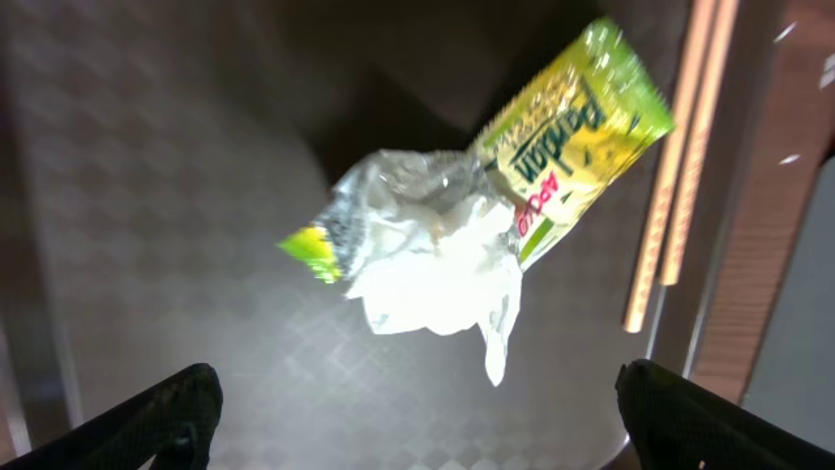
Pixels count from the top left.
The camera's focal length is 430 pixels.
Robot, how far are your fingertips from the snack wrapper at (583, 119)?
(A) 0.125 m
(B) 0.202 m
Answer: A
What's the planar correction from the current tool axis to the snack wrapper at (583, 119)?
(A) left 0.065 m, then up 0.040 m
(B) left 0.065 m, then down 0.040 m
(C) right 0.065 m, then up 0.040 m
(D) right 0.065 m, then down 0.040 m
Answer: C
